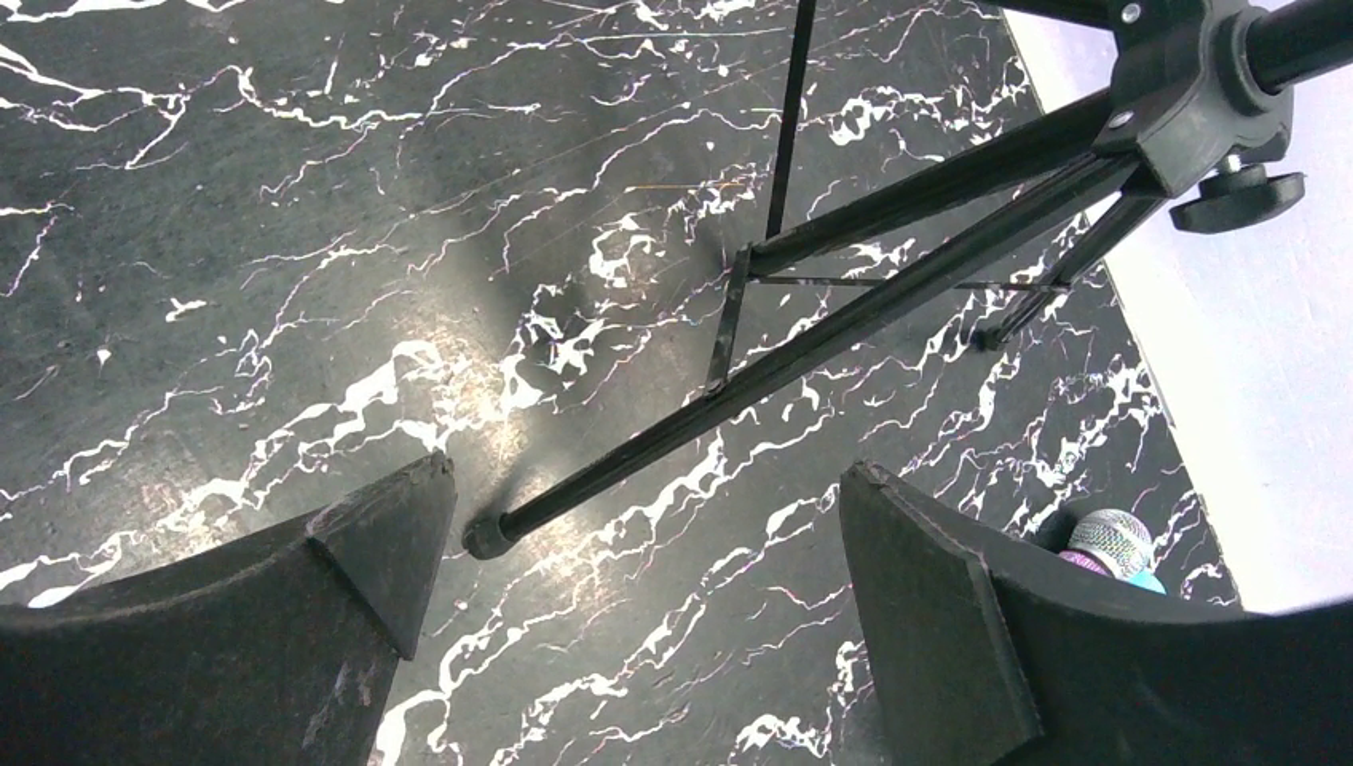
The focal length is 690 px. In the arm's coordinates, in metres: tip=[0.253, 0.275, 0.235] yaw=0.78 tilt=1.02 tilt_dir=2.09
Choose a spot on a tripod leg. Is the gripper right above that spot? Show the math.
Tripod leg: at (1092, 179)
Going straight down, the gripper lands at: (486, 464)
Error right in the picture ≈ 0.123 m
Error up in the picture ≈ 0.076 m
Picture right, in the arm's axes = (cos(yaw), sin(yaw)) = (cos(0.78), sin(0.78)) = (0.711, 0.703)
Picture up, in the arm's axes = (-sin(yaw), cos(yaw)) = (-0.703, 0.711)
Move = error right × picture right + error up × picture up = 0.123 × (0.711, 0.703) + 0.076 × (-0.703, 0.711) = (0.034, 0.141) m
Goal = tip + move = (0.253, 0.275) + (0.034, 0.141) = (0.287, 0.416) m
Length of the move = √(0.034² + 0.141²) = 0.145 m
Lined up (within 0.02 m)? 0.145 ≥ 0.02, so no
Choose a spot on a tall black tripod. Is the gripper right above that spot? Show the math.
Tall black tripod: at (1186, 118)
Going straight down, the gripper lands at: (486, 464)
Error right in the picture ≈ 0.128 m
Error up in the picture ≈ 0.085 m
Picture right, in the arm's axes = (cos(yaw), sin(yaw)) = (cos(0.78), sin(0.78)) = (0.711, 0.703)
Picture up, in the arm's axes = (-sin(yaw), cos(yaw)) = (-0.703, 0.711)
Move = error right × picture right + error up × picture up = 0.128 × (0.711, 0.703) + 0.085 × (-0.703, 0.711) = (0.031, 0.150) m
Goal = tip + move = (0.253, 0.275) + (0.031, 0.150) = (0.284, 0.425) m
Length of the move = √(0.031² + 0.150²) = 0.153 m
Lined up (within 0.02 m)? 0.153 ≥ 0.02, so no
